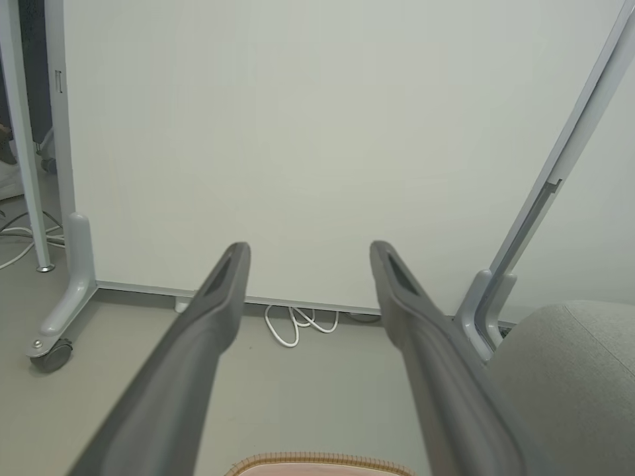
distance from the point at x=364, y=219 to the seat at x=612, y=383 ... 493 mm.
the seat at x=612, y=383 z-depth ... 443 mm.
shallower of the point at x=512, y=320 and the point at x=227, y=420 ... The point at x=227, y=420.
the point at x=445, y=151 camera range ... 672 mm.
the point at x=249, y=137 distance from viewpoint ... 618 mm.
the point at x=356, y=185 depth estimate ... 689 mm.
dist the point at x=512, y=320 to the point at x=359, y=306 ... 482 mm.
